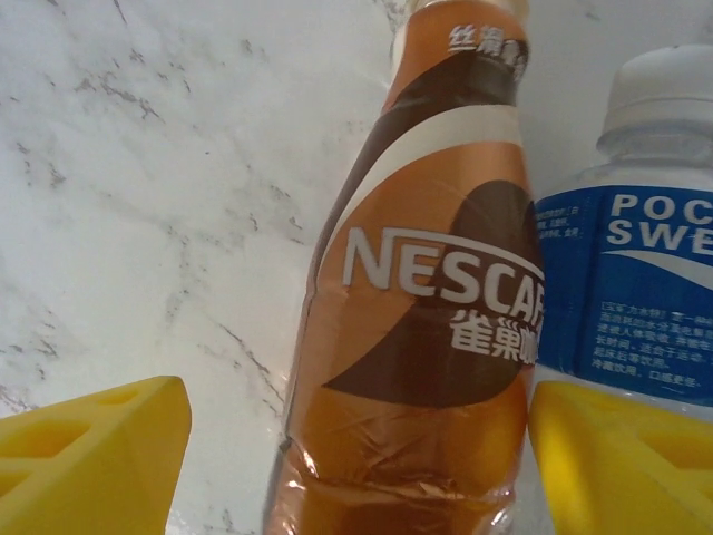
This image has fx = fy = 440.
<question>Find the real distance, not the image one, between pixel (x=241, y=31) and pixel (x=181, y=175).
Options: 70 millimeters | 30 millimeters | 46 millimeters</question>
<answer>46 millimeters</answer>
<question>what depth is pixel (x=433, y=367) at
Options: 135 millimeters | 80 millimeters | 47 millimeters</question>
<answer>80 millimeters</answer>
<question>How far would I have to move to get from pixel (x=518, y=367) to pixel (x=104, y=400) in a straight line?
Options: 40 millimeters | 153 millimeters | 21 millimeters | 79 millimeters</question>
<answer>79 millimeters</answer>
<question>Need depth of pixel (x=518, y=367) from the camera.
Options: 13 millimeters | 45 millimeters | 24 millimeters | 85 millimeters</question>
<answer>85 millimeters</answer>
<question>Depth check: which is nearer the camera, pixel (x=181, y=175) or pixel (x=104, y=400)?
Options: pixel (x=104, y=400) | pixel (x=181, y=175)</question>
<answer>pixel (x=104, y=400)</answer>
